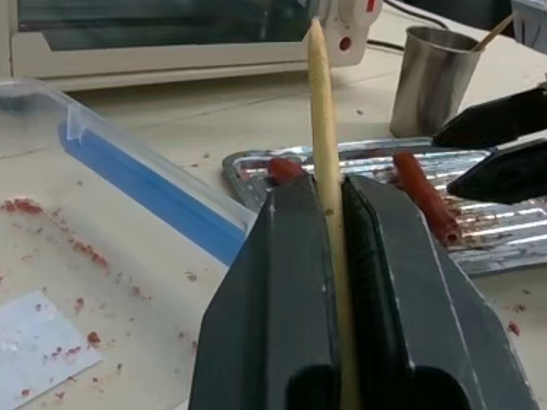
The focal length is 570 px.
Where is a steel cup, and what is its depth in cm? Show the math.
Location: (433, 77)
Endpoints: (400, 78), (464, 91)
Apparent span = √((464 − 400)² + (91 − 78)²) = 65 px
Real span ≈ 5.2 cm
Distance = focal length × real span ÷ apparent span = 570 × 5.2 ÷ 65 = 45.6 cm
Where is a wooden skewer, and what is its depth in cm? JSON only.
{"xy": [321, 99], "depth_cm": 12.1}
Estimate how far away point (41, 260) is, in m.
0.27
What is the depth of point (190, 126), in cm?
41.6
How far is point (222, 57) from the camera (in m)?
0.43
